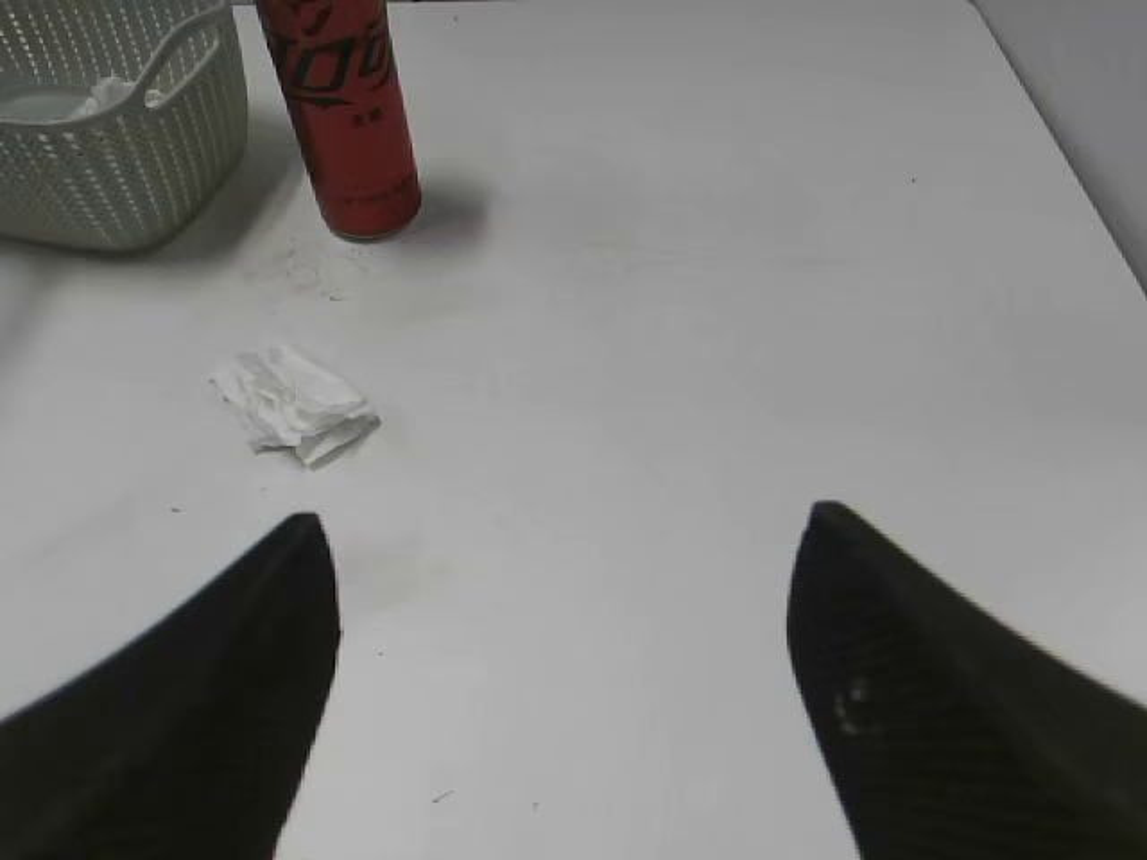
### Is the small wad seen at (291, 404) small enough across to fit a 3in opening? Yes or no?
yes

